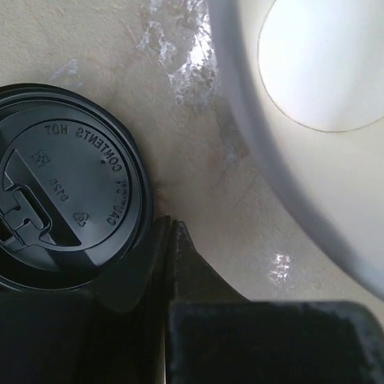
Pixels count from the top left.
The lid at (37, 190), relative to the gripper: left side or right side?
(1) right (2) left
(2)
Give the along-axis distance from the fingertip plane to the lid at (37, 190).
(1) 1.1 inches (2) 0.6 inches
(2)
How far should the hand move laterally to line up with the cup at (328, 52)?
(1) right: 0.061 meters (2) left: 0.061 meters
(1)
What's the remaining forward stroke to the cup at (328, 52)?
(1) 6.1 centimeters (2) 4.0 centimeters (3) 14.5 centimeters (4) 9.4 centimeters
(2)
